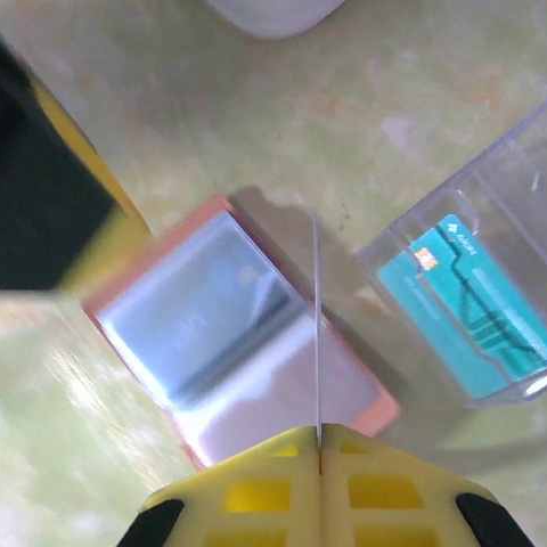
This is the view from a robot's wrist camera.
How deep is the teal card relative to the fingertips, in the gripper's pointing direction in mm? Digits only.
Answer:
118
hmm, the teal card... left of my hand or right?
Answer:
right
